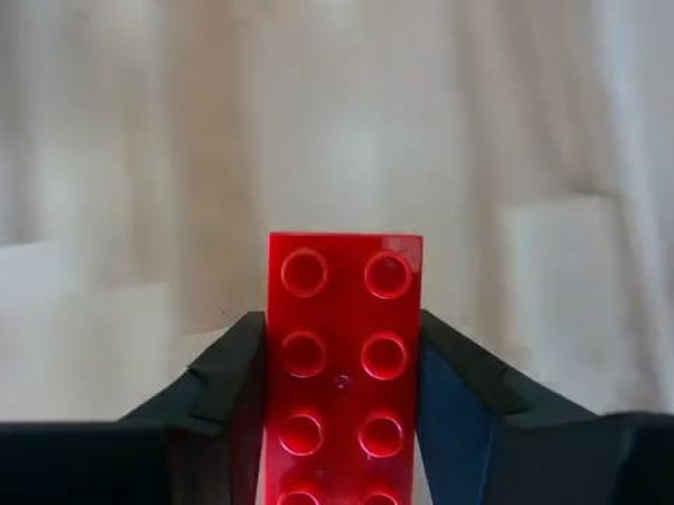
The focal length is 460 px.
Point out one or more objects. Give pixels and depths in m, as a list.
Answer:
- red studded brick (344, 349): 0.088 m

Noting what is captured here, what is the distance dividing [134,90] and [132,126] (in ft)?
0.049

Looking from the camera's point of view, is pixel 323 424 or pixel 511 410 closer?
pixel 511 410

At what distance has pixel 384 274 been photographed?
3.49 inches

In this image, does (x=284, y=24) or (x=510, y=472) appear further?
(x=284, y=24)

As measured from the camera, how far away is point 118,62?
0.176 m

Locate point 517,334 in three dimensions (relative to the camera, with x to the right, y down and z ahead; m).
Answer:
(0.063, 0.029, 0.167)

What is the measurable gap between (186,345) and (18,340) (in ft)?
0.231

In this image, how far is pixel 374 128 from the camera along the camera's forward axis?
172 mm

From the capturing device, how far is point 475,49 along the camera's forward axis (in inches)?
6.81

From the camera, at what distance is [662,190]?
169 mm

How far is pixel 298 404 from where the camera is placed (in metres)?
0.088

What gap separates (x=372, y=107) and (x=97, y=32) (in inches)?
4.58

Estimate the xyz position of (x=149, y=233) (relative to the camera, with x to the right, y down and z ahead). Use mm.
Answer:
(-74, -7, 172)

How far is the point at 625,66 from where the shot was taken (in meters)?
0.171

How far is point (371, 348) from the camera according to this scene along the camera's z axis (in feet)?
0.290

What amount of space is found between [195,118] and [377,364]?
0.424 ft

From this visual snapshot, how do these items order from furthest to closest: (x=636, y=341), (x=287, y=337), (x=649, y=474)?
(x=636, y=341) → (x=287, y=337) → (x=649, y=474)
